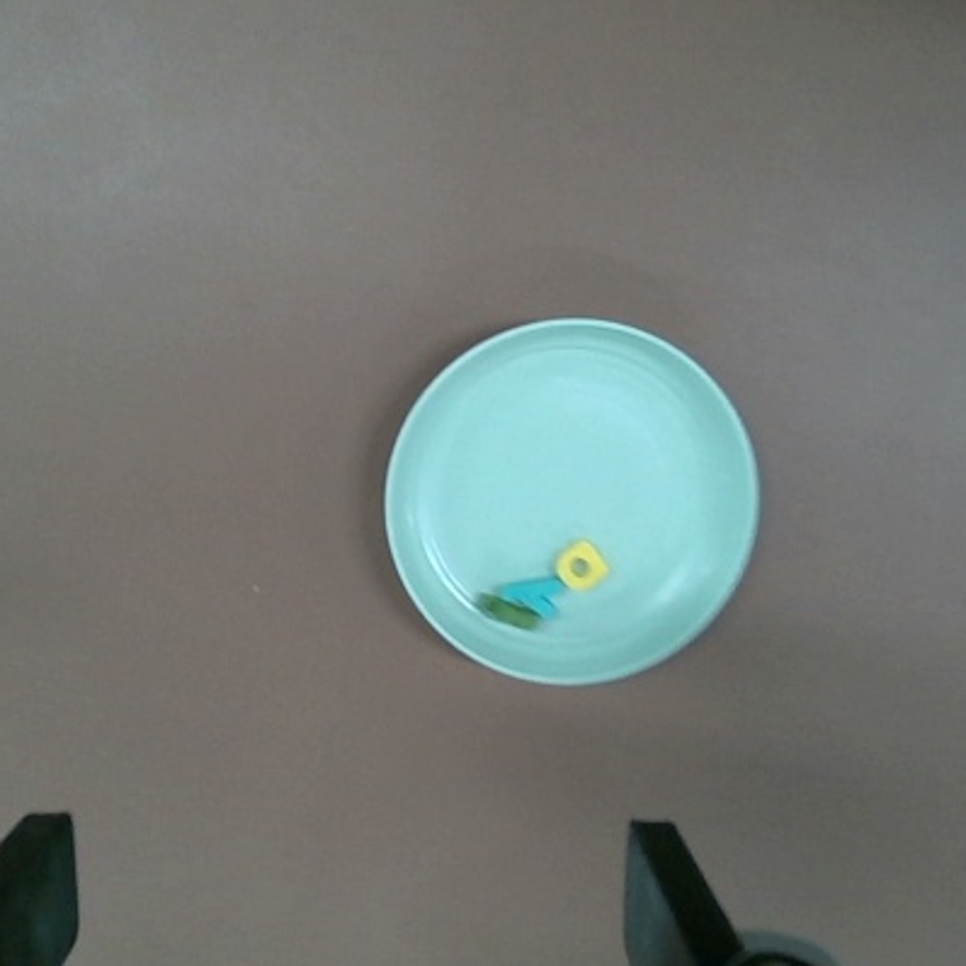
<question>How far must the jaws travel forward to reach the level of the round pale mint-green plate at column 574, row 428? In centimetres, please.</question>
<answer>around 35.8 centimetres</answer>
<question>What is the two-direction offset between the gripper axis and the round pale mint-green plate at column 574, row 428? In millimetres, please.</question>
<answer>right: 98 millimetres; up: 57 millimetres</answer>
